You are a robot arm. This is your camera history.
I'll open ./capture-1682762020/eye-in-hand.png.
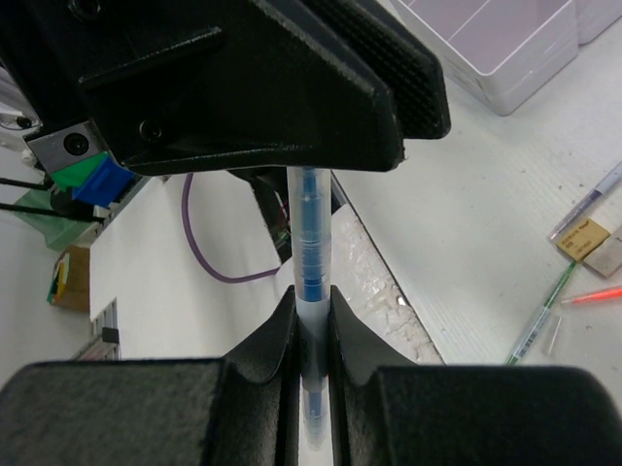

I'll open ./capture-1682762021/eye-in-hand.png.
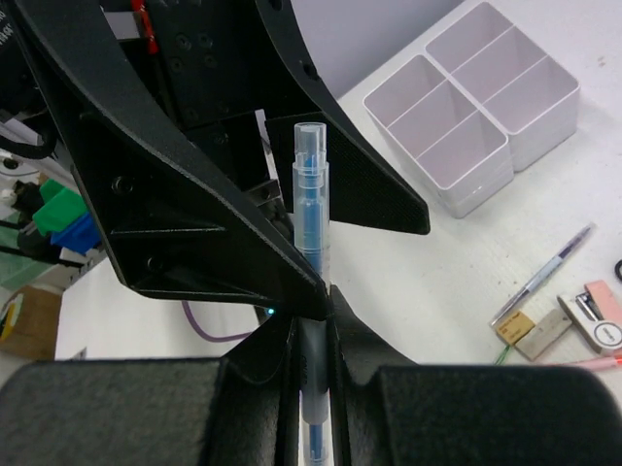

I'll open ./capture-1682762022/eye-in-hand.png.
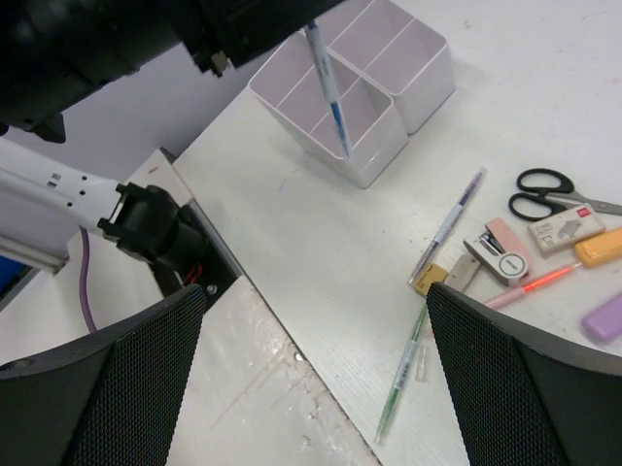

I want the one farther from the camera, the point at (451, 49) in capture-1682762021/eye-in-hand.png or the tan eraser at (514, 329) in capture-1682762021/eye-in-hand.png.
point at (451, 49) in capture-1682762021/eye-in-hand.png
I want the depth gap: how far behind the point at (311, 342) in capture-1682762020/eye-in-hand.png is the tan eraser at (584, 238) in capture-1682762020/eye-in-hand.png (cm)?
19.7
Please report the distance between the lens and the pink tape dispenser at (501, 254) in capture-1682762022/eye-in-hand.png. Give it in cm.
35.6
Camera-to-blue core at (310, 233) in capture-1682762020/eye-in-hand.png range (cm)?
9.1
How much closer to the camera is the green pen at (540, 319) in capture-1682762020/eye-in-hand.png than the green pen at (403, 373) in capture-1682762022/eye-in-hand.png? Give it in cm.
5.6
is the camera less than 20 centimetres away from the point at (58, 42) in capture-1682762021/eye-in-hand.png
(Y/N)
Y
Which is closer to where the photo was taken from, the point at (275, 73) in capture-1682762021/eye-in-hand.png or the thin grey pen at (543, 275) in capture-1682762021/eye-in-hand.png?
point at (275, 73) in capture-1682762021/eye-in-hand.png
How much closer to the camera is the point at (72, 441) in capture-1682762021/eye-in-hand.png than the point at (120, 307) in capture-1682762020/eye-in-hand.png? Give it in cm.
70.4
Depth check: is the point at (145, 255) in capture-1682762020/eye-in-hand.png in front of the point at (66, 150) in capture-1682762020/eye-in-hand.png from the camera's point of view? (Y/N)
N
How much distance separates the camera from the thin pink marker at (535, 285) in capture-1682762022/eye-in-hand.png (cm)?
34.3
